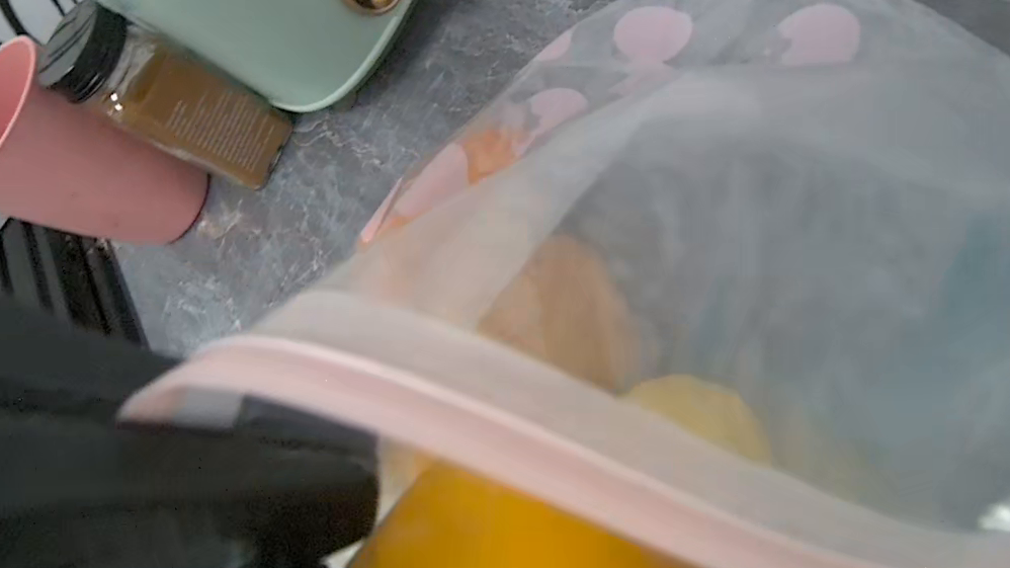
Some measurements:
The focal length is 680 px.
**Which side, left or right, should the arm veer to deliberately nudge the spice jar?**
left

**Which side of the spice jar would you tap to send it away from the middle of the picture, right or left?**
right

